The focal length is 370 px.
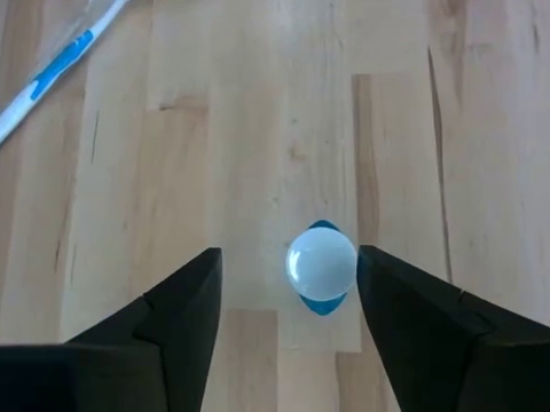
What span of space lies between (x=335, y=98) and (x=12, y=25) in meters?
0.249

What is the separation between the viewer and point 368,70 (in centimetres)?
22.0

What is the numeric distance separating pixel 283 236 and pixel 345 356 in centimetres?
7.0

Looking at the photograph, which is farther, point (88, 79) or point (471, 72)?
point (88, 79)

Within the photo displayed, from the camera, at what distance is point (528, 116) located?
20.1 centimetres

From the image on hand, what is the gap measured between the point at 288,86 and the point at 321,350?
15.2cm

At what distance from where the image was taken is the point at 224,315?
208mm

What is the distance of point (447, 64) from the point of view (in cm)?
21.3

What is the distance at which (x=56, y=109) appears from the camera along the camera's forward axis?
0.822 ft

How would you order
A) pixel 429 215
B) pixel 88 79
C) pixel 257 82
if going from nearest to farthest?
pixel 429 215 < pixel 257 82 < pixel 88 79

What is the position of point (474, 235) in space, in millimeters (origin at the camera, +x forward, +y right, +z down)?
(195, 102, 15)

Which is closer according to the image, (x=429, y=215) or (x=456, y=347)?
(x=456, y=347)

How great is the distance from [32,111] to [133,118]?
0.079 metres

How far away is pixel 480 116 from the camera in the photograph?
0.205m

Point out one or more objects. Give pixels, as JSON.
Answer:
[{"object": "white cap", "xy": [323, 266]}]

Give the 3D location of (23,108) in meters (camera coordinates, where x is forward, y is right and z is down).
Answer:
(0.246, -0.171, -0.067)

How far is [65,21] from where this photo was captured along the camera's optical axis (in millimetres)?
263

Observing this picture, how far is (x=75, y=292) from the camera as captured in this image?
8.83 inches
